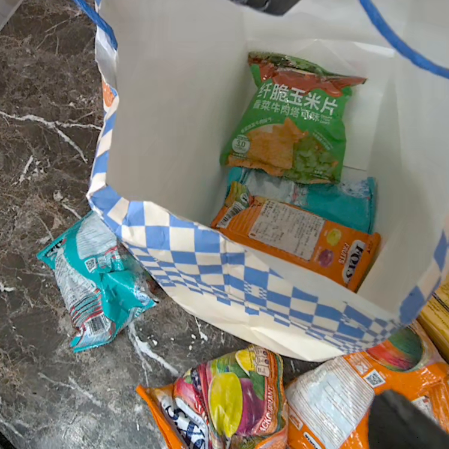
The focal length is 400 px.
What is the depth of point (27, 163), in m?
0.56
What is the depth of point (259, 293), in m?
0.21
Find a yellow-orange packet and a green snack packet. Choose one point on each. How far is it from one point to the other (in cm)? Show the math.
Yellow-orange packet: at (263, 223), depth ≈ 39.0 cm
Green snack packet: at (287, 140), depth ≈ 44.1 cm
Difference in the image plane ≈ 8.8 cm
Depth difference = 44.1 - 39.0 = 5.1 cm
Straight-line distance = √(difference in the image plane² + depth difference²) = √(8.8² + 5.1²) = 10.2 cm
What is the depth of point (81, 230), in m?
0.42
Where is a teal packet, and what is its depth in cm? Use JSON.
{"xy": [107, 286], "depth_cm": 40.1}
